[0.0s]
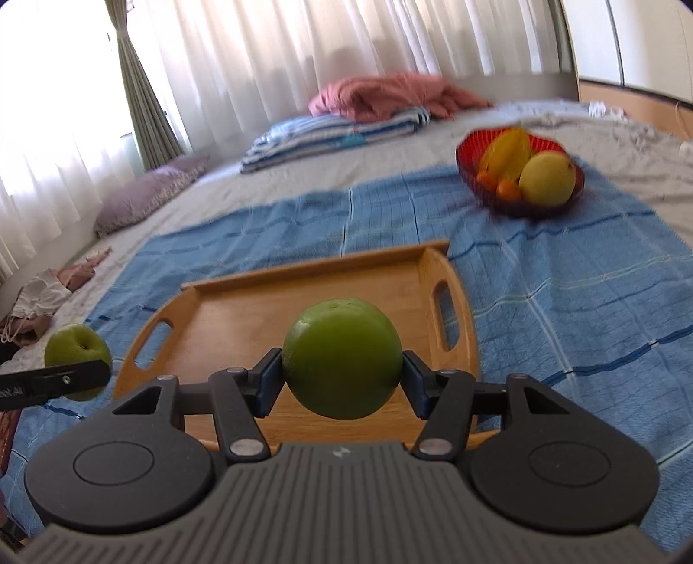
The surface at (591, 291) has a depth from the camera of 26 cm.
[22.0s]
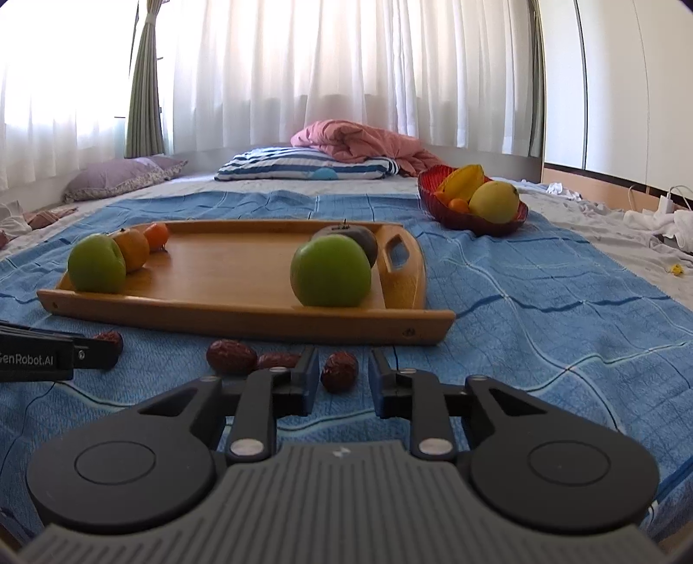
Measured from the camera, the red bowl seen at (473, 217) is 49 cm away.
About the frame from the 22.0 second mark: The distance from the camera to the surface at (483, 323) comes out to 23 cm.
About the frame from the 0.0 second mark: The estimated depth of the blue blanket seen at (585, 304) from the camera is 25 cm.
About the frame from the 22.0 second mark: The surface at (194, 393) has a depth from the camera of 8 cm.
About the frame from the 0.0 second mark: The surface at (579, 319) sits 24 cm from the camera.
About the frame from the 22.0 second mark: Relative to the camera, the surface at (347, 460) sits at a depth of 5 cm.
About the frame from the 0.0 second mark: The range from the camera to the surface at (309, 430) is 23 cm.
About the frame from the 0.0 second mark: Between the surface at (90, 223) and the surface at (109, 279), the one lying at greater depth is the surface at (90, 223).
